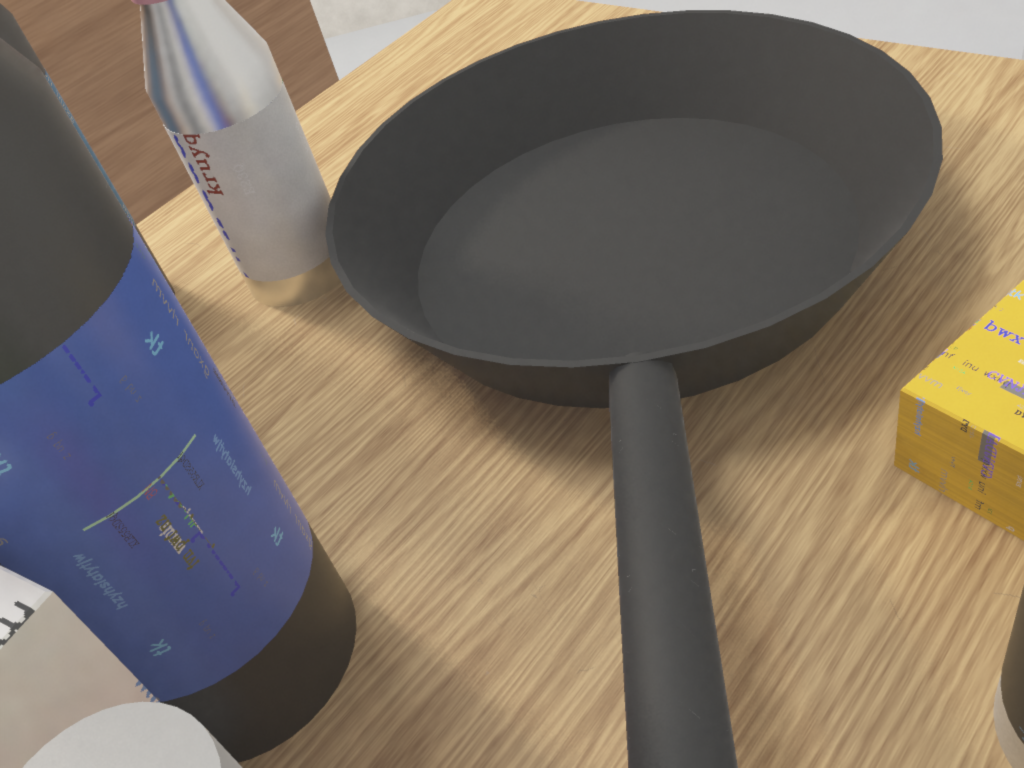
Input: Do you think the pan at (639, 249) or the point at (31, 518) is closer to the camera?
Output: the point at (31, 518)
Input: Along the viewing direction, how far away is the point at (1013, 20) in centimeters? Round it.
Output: 217 cm
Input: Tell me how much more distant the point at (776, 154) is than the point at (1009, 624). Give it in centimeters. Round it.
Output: 17 cm
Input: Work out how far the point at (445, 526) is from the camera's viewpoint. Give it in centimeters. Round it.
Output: 33 cm
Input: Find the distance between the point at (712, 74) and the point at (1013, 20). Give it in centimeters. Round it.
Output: 209 cm
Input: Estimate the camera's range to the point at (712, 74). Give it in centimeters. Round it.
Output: 46 cm
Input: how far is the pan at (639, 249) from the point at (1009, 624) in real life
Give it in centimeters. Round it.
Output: 20 cm
